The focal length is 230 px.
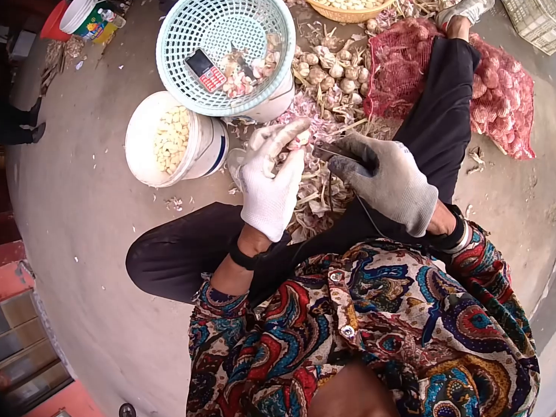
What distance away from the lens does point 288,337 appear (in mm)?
245

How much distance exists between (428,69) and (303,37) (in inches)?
17.39

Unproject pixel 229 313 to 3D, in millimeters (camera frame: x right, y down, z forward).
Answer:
(-81, 171, 344)

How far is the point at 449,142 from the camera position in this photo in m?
0.392

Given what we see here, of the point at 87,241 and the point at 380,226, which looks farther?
the point at 87,241

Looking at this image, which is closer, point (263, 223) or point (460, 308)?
point (460, 308)

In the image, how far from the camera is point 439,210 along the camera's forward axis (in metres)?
0.218

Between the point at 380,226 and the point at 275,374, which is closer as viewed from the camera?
the point at 275,374

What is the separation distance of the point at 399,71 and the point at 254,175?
62.2 cm

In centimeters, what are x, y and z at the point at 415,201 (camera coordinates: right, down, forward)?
(14.7, -0.6, 21.5)

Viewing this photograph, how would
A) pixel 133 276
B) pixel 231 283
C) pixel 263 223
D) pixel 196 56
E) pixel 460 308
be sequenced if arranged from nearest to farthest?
1. pixel 460 308
2. pixel 263 223
3. pixel 231 283
4. pixel 133 276
5. pixel 196 56

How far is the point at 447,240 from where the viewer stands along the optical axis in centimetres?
22.7

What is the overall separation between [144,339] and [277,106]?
1.382 metres

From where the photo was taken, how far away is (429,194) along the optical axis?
21.4cm

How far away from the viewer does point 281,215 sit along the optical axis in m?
0.275

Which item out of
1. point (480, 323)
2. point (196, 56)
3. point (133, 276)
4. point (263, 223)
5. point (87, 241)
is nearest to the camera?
point (480, 323)

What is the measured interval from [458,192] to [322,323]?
0.707 metres

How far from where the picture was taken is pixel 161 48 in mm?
395

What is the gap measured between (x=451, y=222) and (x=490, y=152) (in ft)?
2.290

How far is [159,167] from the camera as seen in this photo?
685 millimetres

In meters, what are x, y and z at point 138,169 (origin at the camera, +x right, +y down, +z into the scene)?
(-0.417, -0.108, 0.587)

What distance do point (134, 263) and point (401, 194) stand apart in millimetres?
456

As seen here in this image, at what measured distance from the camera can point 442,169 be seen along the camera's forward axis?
0.399m
